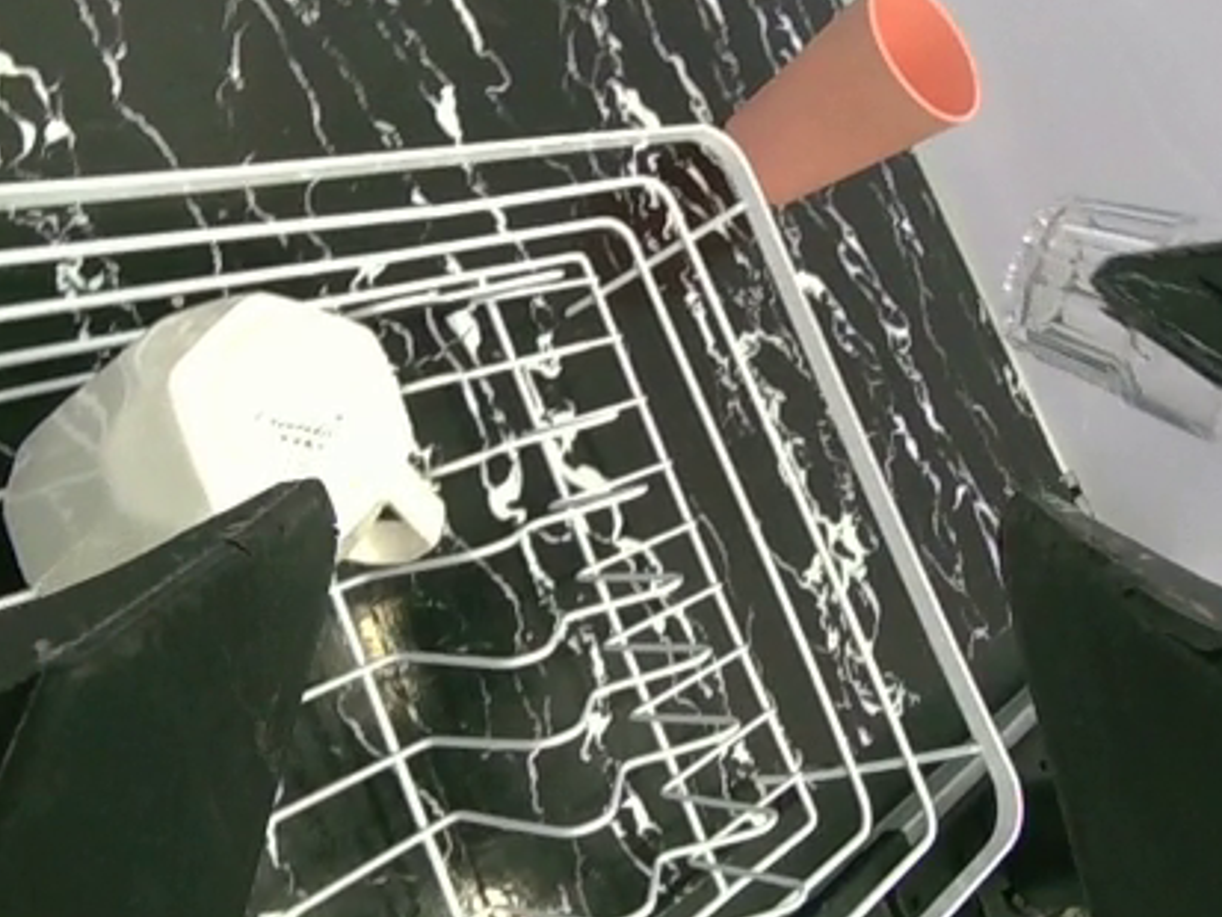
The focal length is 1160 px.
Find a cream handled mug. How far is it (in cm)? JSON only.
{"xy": [255, 391], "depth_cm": 27.7}
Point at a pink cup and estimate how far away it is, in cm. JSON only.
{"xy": [880, 81], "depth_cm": 57.3}
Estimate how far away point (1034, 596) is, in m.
0.14
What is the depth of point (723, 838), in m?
0.48
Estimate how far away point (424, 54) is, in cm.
54.2
